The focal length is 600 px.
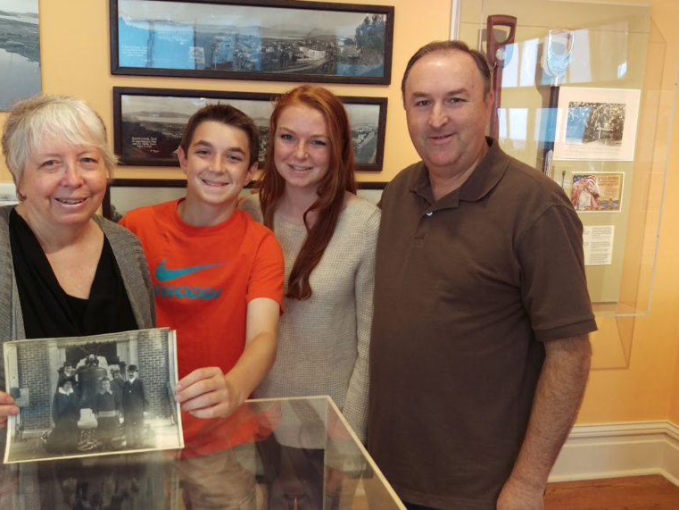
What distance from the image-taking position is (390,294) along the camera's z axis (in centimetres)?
191

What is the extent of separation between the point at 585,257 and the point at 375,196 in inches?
47.4

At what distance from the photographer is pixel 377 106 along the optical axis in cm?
294

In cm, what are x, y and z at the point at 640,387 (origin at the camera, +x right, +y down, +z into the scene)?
(175, 77, 365)

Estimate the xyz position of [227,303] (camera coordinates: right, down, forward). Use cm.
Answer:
(-34, 15, 182)

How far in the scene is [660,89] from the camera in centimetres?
325

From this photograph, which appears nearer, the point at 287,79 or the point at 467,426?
the point at 467,426

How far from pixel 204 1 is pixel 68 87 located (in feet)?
2.36

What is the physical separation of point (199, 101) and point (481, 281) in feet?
5.33

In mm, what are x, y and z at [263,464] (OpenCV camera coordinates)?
(-165, 454, 1292)

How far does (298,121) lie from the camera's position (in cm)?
200

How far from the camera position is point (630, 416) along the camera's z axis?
3687mm

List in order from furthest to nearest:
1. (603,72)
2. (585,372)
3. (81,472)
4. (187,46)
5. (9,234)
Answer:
1. (603,72)
2. (187,46)
3. (585,372)
4. (9,234)
5. (81,472)

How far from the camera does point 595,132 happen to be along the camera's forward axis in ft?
10.4

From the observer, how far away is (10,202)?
8.58 ft

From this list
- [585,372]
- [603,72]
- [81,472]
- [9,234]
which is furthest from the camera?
[603,72]

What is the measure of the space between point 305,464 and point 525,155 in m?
2.27

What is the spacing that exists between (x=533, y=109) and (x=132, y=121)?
195 centimetres

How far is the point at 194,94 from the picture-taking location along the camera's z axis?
2.70 metres

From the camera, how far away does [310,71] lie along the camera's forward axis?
2.85 m

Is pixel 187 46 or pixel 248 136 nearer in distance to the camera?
pixel 248 136

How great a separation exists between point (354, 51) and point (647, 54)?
5.05 ft

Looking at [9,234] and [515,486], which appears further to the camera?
[515,486]
